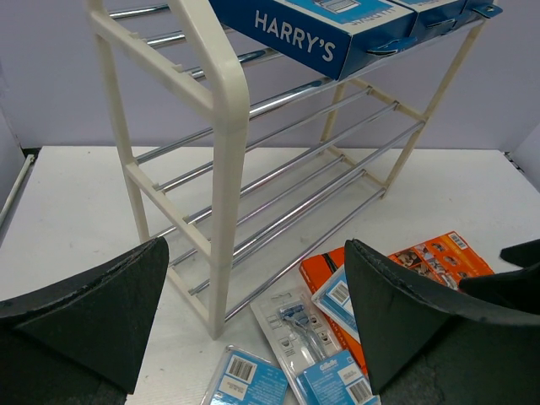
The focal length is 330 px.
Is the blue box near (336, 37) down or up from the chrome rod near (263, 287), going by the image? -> up
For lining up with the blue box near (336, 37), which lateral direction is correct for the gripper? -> right
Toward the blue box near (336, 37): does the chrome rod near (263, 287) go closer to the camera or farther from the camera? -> closer
